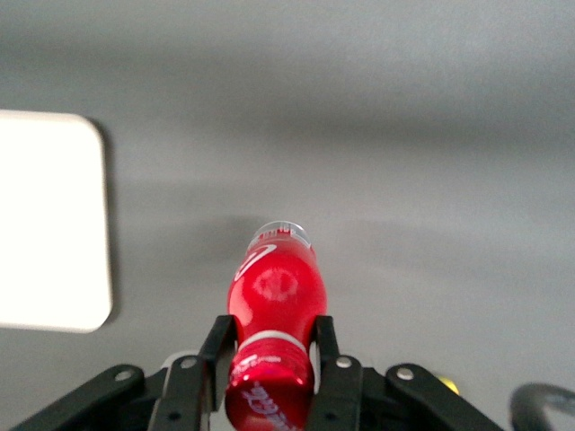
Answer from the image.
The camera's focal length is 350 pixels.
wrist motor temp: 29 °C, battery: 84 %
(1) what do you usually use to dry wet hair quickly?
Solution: a hair dryer
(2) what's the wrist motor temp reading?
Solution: 29 °C
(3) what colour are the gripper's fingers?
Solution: black
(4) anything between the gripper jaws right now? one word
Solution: Yes
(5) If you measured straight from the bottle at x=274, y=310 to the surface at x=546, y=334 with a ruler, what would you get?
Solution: The distance is about 0.471m.
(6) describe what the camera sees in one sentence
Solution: A red bottle with white lettering sits between black gripper fingers against a plain grey surface, with a white rounded rectangle on the left.
